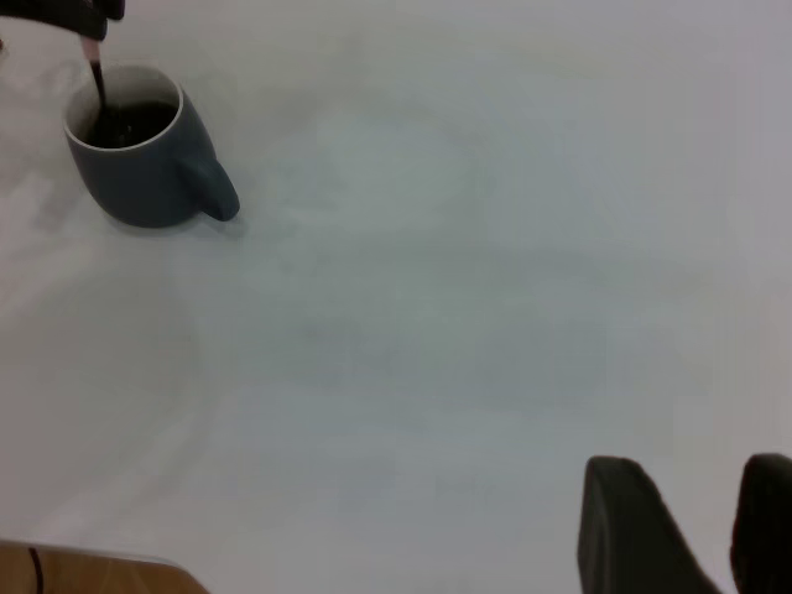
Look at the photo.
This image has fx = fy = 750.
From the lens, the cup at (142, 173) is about 52 cm away.
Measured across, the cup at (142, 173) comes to 9 cm.
